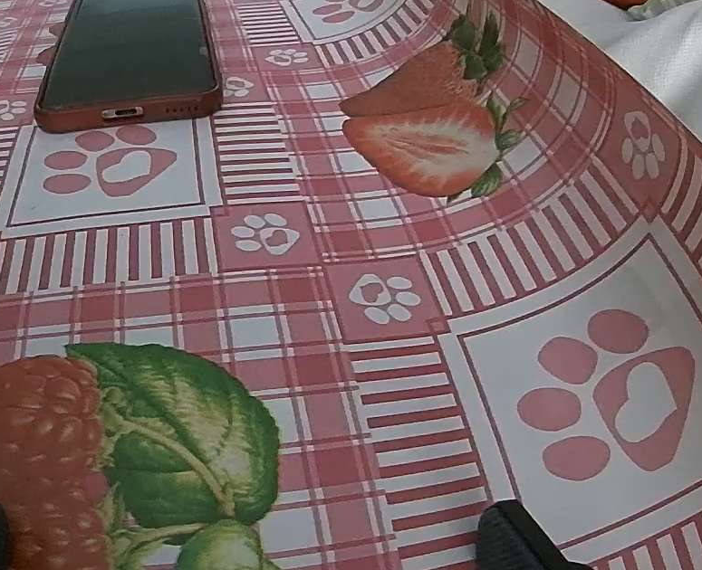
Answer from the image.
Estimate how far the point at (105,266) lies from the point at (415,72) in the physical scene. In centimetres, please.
14.9 cm
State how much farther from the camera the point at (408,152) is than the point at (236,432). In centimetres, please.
7.7 cm
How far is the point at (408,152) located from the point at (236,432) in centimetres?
12.1 cm
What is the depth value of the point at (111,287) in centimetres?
14.3 cm
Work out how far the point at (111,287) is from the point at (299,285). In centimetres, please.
5.2 cm
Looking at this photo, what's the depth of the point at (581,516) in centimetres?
11.4 cm
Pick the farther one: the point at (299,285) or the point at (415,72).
The point at (415,72)
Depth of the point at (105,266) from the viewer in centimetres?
14.8 cm
